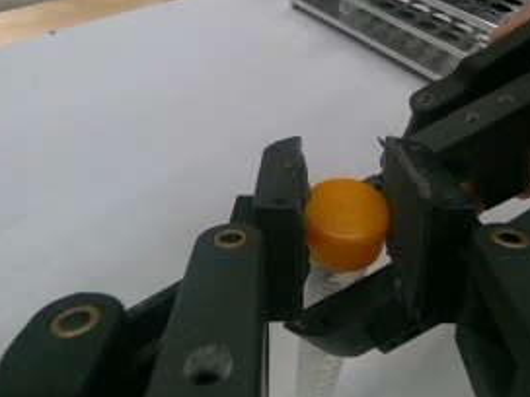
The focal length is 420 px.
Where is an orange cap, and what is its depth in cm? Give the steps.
Location: (347, 211)
Edges: (346, 180), (346, 271)
Apparent size = 271 - 180 = 91 px
Actual size ~ 2.2 cm
Distance = focal length * actual size / apparent size = 420 * 2.2 / 91 = 10.2 cm
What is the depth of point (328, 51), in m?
0.408
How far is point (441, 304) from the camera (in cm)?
8.3
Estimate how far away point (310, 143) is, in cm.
31.1
